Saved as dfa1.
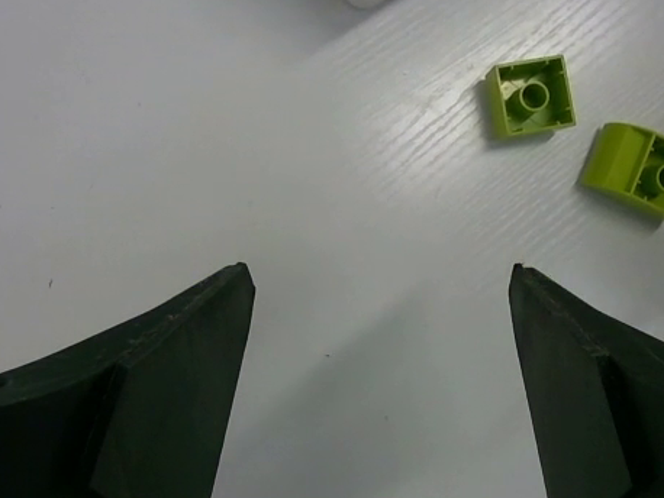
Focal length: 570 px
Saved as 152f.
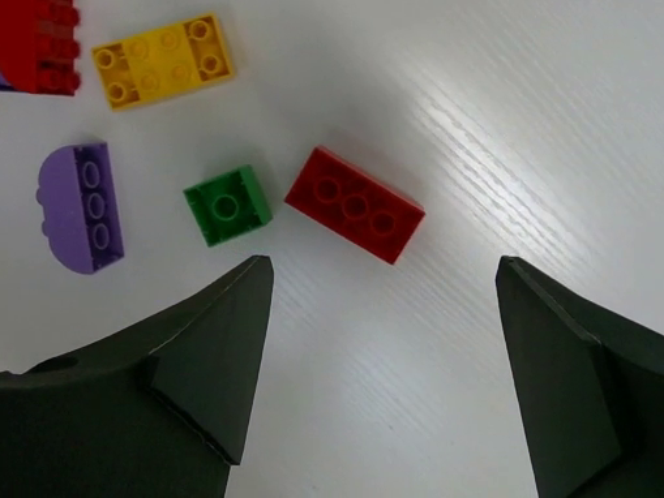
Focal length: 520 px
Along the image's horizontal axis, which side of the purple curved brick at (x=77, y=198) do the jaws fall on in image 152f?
Right
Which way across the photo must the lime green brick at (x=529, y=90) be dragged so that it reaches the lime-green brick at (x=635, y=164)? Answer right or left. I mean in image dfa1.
Right
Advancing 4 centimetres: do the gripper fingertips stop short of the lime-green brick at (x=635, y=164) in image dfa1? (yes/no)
Yes
